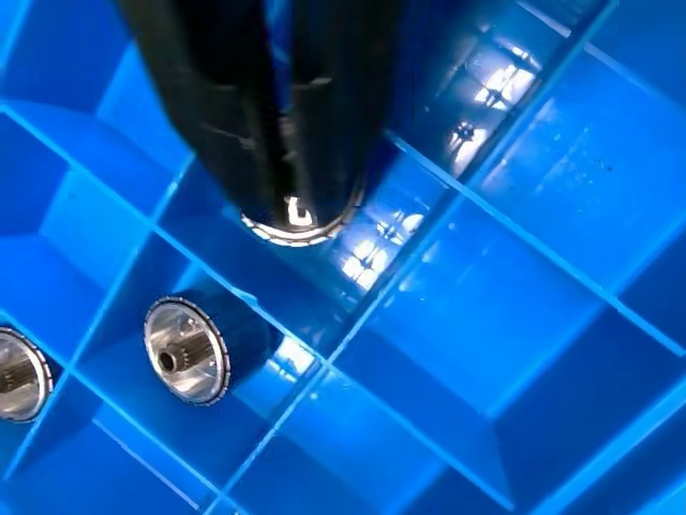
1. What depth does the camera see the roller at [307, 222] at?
101 mm
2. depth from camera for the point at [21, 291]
132 mm
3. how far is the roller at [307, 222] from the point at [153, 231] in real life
41 mm
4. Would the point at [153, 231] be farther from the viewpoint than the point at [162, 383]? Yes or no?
No
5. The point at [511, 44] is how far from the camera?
113 mm
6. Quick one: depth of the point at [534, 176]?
118 mm
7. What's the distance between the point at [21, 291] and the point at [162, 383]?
53 mm
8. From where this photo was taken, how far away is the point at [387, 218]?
128 mm
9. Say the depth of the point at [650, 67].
103 mm
